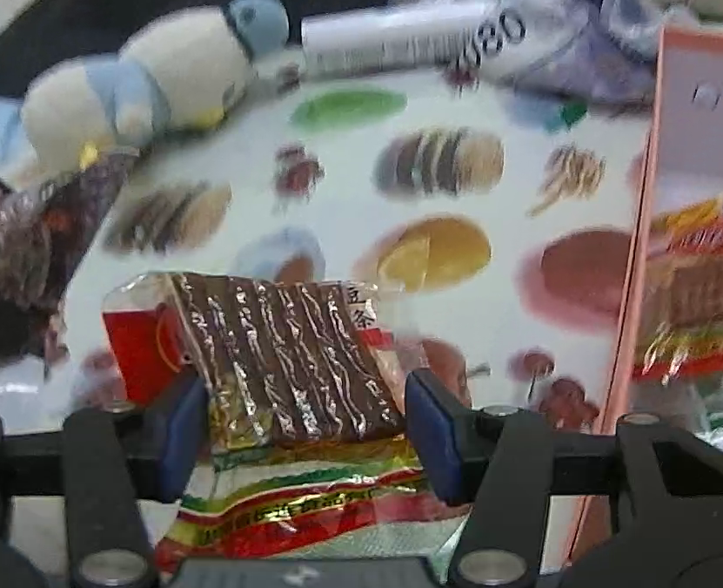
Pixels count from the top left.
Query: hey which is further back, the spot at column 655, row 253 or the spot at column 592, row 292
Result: the spot at column 592, row 292
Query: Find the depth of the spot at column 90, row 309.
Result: 0.424 meters
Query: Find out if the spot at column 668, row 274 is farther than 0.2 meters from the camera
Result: yep
